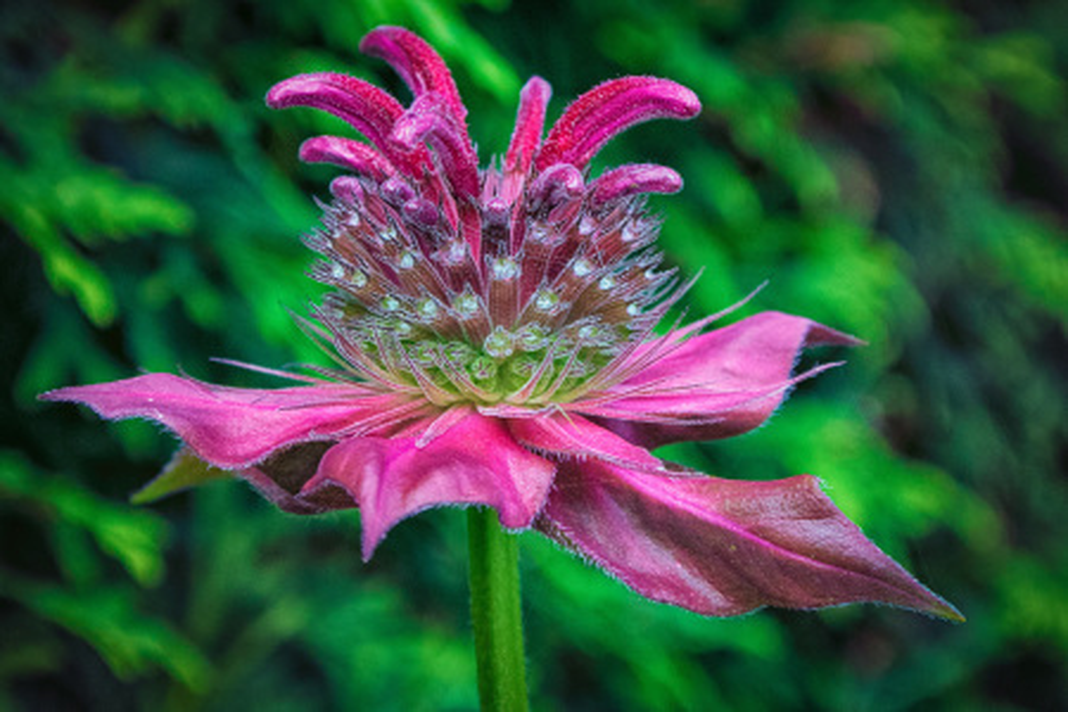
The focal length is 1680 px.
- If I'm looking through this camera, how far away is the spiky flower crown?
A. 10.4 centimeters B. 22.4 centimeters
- A.
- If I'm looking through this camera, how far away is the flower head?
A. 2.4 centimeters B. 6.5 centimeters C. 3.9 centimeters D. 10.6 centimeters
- D.
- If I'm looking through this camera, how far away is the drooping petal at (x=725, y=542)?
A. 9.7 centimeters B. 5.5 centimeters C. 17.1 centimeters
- A.
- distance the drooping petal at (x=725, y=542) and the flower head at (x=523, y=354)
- 1.8 centimeters
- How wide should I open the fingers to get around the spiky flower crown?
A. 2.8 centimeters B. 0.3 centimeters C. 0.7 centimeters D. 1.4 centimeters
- A.
